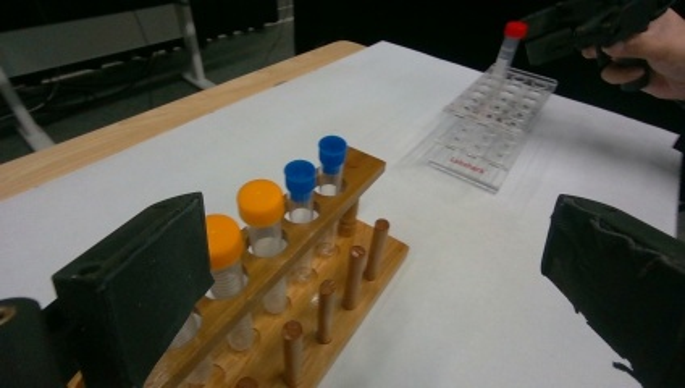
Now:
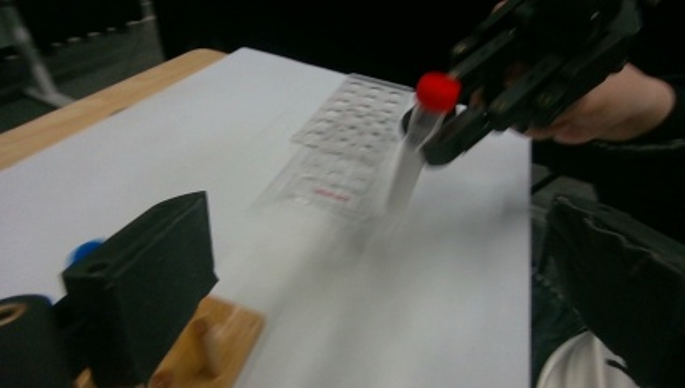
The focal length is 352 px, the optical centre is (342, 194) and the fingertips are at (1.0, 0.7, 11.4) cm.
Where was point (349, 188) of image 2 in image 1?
[487, 160]
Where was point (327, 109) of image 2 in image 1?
[473, 90]
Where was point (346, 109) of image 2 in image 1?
[490, 92]
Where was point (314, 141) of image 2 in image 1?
[463, 112]
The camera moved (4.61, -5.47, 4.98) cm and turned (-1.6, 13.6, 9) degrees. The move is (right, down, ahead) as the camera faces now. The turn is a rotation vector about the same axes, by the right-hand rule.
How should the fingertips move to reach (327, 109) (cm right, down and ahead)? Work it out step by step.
In image 1: (473, 90)
Lens distortion: small
With the camera's turn undone = (473, 90) rotated by (1.6, -13.6, -9) degrees = (368, 73)
Disparity in x = 368 − 327 = 41 px
Pixels from centre = 368 − 342 = 26 px
Depth = (focal length × move right − pixels from centre × move ahead) ÷ disparity = (352 × 4.61 − 26 × 4.98) ÷ 41 = (1622.72 − 129.48) ÷ 41 = 1493.24 ÷ 41 = 36.4 cm
Right of the camera = (x − centre x) × depth ÷ focal length = (327 − 342) × 36.4 ÷ 352 = -1.6 cm
Down from the camera = (y − centre y) × depth ÷ focal length = (109 − 194) × 36.4 ÷ 352 = -8.8 cm
From the fingertips = (right, down, depth) − fingertips = (-1.6, -8.8, 36.4) − (1.0, 0.7, 11.4) = (-2.6, -9.5, 25.0) cm
If I closed now, would that point be between the fingertips? no
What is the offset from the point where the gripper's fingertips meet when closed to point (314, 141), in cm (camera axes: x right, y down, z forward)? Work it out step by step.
In image 1: (463, 112)
Lens distortion: small
With the camera's turn undone = (463, 112) rotated by (1.6, -13.6, -9) degrees = (362, 95)
Disparity in x = 362 − 314 = 48 px
Pixels from centre = 362 − 342 = 20 px
Depth = (focal length × move right − pixels from centre × move ahead) ÷ disparity = (352 × 4.61 − 20 × 4.98) ÷ 48 = (1622.72 − 99.6) ÷ 48 = 1523.12 ÷ 48 = 31.7 cm
Right of the camera = (x − centre x) × depth ÷ focal length = (314 − 342) × 31.7 ÷ 352 = -2.5 cm
Down from the camera = (y − centre y) × depth ÷ focal length = (141 − 194) × 31.7 ÷ 352 = -4.8 cm
From the fingertips = (right, down, depth) − fingertips = (-2.5, -4.8, 31.7) − (1.0, 0.7, 11.4) = (-3.5, -5.5, 20.3) cm
If I closed now, would that point be between the fingertips? no
